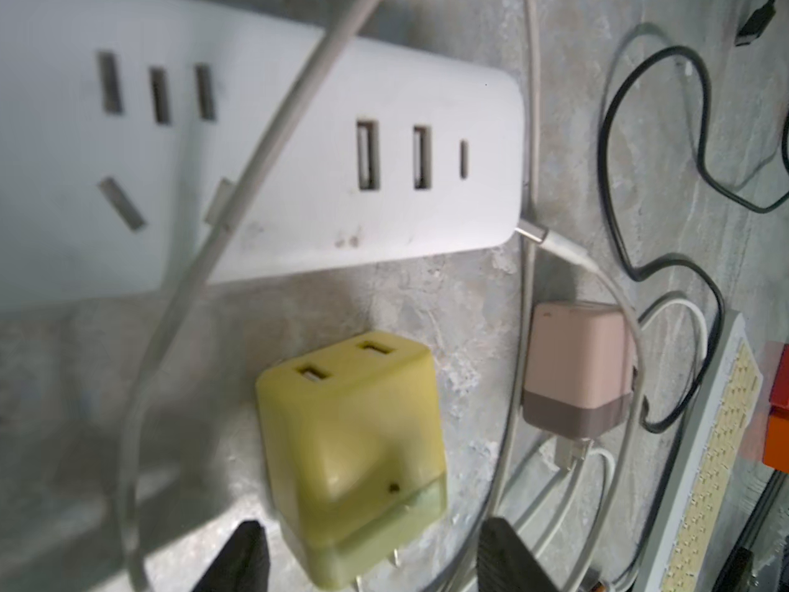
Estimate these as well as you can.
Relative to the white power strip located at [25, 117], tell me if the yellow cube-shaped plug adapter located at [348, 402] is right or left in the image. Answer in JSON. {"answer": "right"}
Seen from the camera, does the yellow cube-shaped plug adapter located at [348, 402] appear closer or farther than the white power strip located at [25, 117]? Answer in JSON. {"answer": "farther"}
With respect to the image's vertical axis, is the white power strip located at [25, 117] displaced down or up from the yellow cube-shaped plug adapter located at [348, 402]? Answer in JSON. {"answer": "up"}
